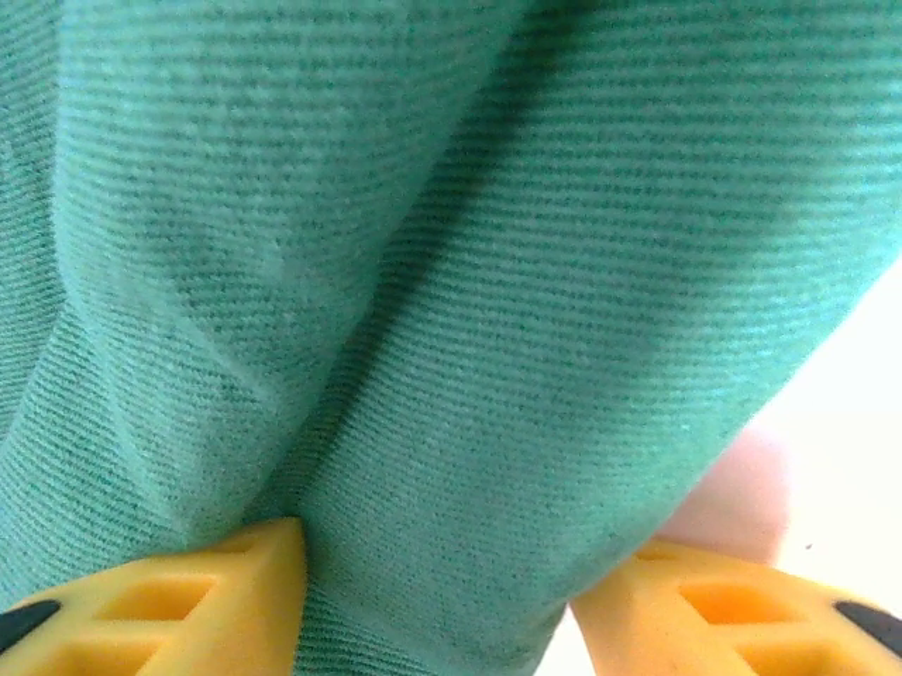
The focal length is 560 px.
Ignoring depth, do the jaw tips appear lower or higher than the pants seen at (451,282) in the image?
Lower.
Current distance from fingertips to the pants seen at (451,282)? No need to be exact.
0.05 meters.
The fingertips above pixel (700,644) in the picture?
Yes.
